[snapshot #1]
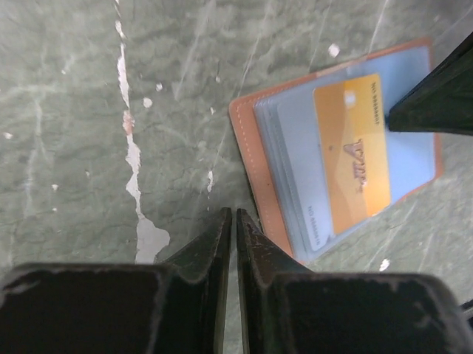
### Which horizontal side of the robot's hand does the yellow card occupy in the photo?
right

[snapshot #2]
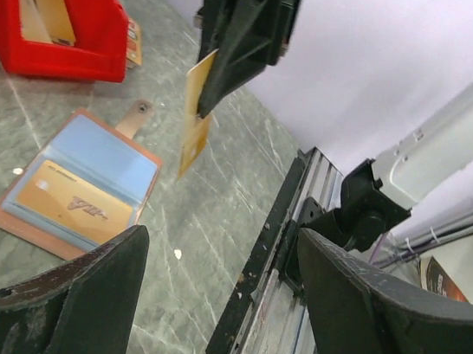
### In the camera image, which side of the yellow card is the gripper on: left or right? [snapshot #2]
right

